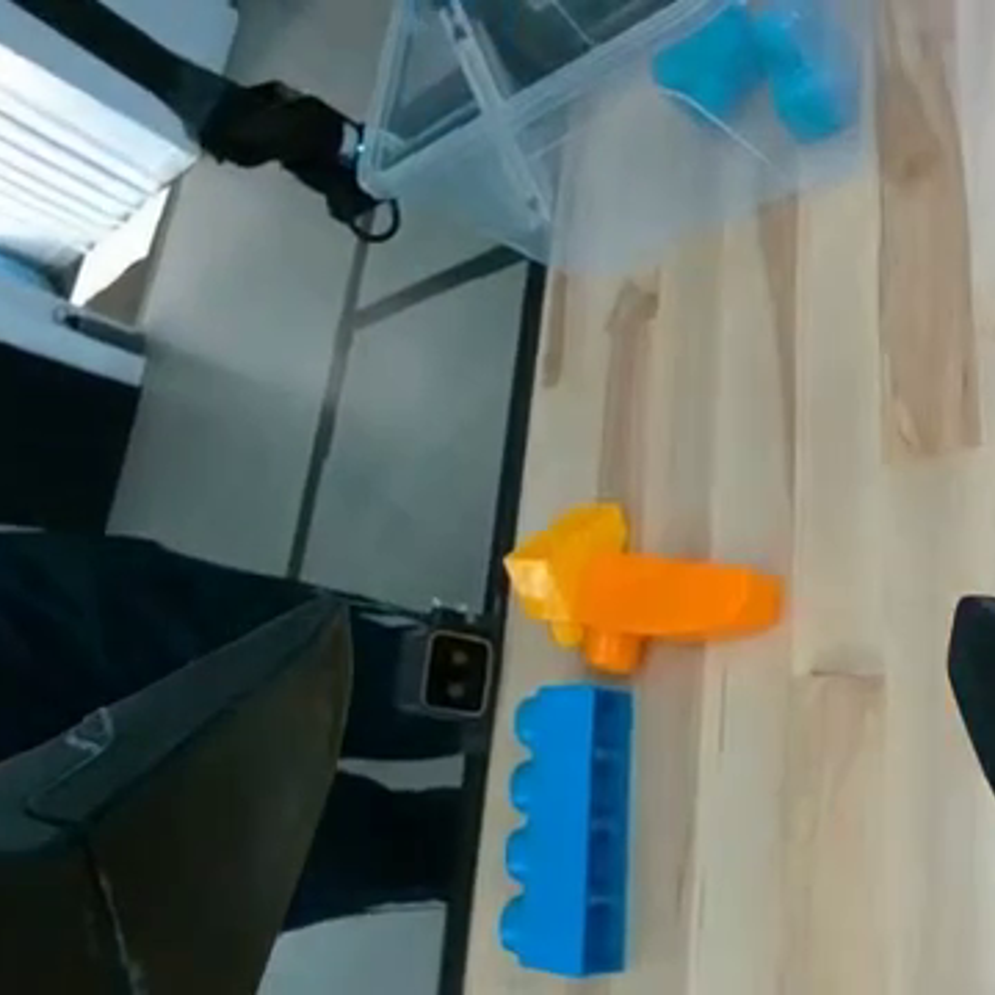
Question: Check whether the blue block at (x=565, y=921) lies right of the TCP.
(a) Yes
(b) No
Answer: (b)

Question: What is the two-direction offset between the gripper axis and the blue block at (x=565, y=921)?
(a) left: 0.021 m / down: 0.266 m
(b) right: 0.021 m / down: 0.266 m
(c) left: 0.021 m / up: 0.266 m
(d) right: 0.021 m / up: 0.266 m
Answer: (a)

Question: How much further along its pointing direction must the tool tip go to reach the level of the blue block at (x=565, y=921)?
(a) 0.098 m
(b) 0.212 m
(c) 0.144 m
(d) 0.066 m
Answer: (b)

